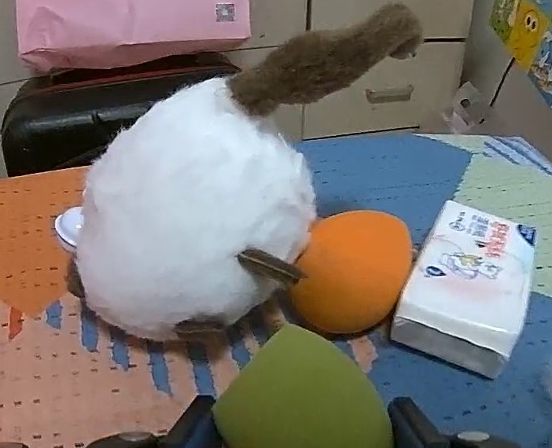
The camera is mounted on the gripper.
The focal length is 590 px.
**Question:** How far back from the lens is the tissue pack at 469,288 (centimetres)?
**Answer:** 19.1 centimetres from the camera.

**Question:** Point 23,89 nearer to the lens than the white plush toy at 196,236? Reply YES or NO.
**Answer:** NO.

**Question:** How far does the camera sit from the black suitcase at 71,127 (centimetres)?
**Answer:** That's 70.9 centimetres.

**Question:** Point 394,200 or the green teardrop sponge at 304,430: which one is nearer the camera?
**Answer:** The green teardrop sponge at 304,430 is nearer.

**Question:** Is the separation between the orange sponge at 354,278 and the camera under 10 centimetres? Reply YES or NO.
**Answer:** NO.

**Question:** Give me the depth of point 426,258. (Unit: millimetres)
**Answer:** 204 millimetres from the camera.

